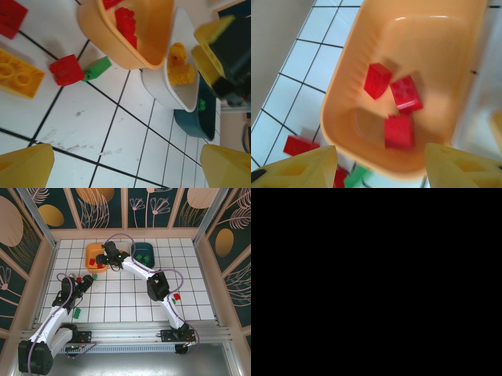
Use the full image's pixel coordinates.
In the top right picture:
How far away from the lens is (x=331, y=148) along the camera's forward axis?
84 mm

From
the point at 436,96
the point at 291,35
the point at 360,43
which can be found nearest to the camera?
the point at 436,96

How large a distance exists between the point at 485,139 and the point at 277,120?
15.37 inches

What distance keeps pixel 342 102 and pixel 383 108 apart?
6.4cm

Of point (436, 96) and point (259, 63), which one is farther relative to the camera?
point (259, 63)

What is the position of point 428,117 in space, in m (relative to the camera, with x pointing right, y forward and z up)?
(0.069, 0.208, -0.029)

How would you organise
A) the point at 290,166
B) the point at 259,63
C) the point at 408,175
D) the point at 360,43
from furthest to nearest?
the point at 259,63, the point at 360,43, the point at 408,175, the point at 290,166

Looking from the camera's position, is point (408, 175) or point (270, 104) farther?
point (270, 104)

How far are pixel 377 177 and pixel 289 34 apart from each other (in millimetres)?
463

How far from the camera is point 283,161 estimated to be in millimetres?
70

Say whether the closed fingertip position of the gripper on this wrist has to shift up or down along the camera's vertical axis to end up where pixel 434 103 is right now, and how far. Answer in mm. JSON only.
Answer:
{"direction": "up", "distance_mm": 24}

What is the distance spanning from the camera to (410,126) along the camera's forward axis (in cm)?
19.3

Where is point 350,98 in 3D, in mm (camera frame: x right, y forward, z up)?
(-41, 247, -5)

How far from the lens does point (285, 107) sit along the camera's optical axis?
34.7 centimetres

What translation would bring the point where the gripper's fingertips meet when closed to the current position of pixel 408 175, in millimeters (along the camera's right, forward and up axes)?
(28, 50, -39)

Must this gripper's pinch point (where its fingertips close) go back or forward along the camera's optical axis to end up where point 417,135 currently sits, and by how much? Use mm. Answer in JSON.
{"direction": "forward", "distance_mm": 114}

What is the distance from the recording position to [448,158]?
0.069 metres

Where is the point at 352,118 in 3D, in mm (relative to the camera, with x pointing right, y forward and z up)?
(-39, 251, -38)

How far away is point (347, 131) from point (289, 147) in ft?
0.427

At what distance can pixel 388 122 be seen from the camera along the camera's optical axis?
196mm

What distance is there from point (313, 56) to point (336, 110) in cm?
19.3

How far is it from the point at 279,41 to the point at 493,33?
497mm

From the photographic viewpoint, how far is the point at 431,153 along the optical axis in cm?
8.2

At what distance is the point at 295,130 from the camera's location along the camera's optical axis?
0.315 m

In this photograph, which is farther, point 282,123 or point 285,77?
point 285,77

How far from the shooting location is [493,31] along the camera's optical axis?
0.150 meters

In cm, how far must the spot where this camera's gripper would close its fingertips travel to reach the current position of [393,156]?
10.8
